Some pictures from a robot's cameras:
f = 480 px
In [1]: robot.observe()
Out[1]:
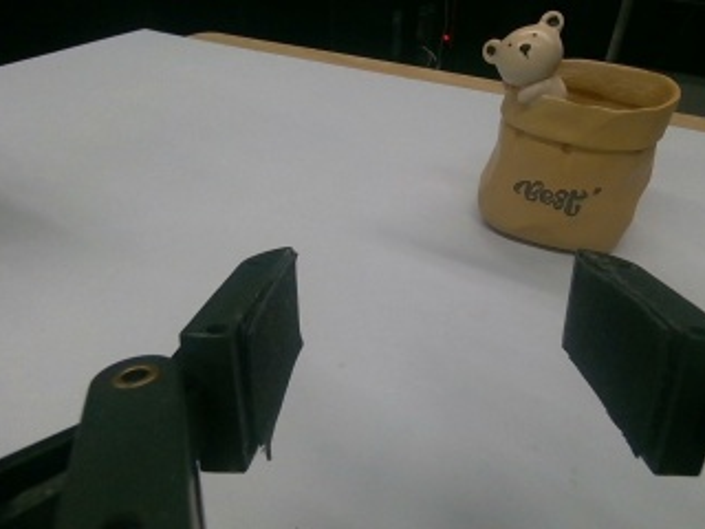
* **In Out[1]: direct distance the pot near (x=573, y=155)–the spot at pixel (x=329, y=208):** 139mm
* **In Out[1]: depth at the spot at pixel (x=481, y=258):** 240mm
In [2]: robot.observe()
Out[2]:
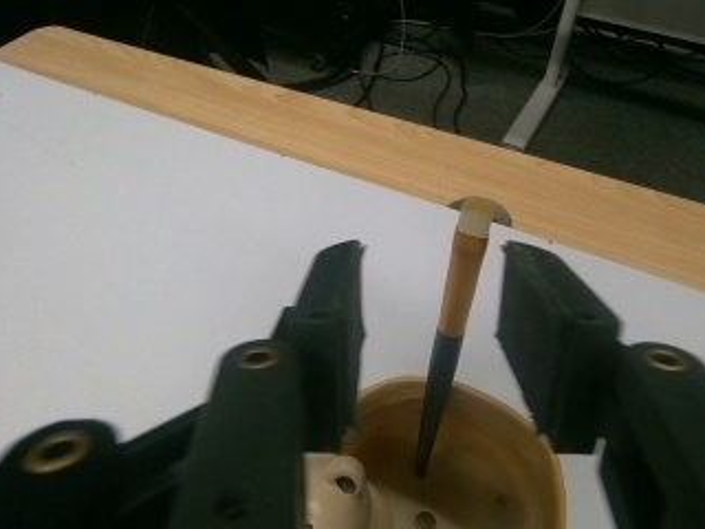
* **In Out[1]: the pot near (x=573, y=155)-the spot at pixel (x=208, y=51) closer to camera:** the pot near (x=573, y=155)
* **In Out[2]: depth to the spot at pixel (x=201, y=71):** 483mm
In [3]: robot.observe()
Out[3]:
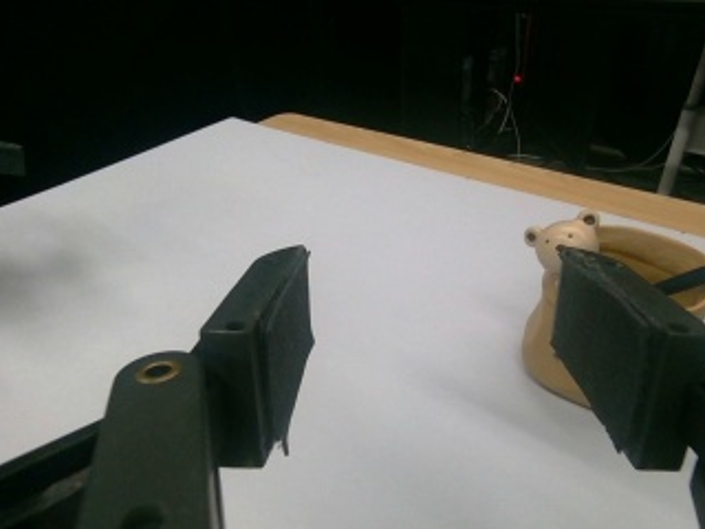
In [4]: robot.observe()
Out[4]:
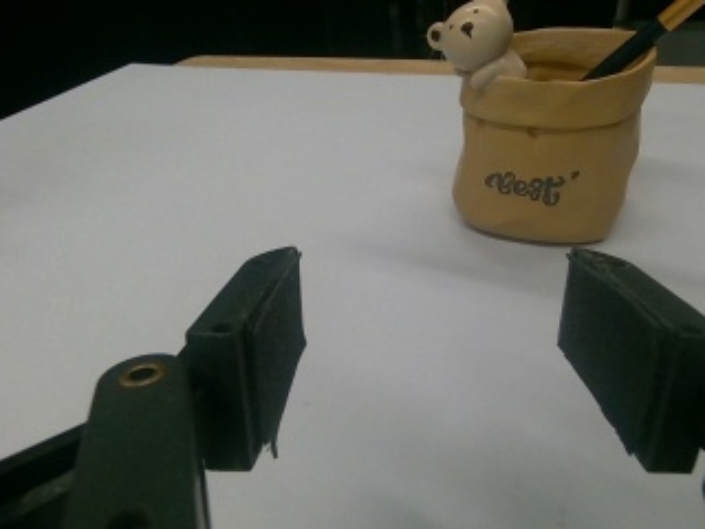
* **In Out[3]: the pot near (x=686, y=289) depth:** 217mm
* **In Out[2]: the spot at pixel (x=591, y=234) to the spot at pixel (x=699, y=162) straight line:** 1333mm
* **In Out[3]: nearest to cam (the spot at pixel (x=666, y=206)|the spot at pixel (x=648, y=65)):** the spot at pixel (x=666, y=206)
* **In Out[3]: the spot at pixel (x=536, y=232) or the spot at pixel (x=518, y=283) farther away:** the spot at pixel (x=518, y=283)
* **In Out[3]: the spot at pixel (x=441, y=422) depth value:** 256mm
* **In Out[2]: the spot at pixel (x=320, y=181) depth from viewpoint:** 342mm
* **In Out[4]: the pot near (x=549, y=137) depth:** 181mm
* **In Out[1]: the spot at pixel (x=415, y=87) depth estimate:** 447mm
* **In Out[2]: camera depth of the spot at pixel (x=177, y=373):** 261mm
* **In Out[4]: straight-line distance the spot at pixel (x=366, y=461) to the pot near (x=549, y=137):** 137mm
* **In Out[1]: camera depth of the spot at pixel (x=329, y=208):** 287mm
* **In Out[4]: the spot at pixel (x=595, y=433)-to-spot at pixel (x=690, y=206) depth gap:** 73mm
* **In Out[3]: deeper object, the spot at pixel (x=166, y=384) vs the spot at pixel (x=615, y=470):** the spot at pixel (x=615, y=470)
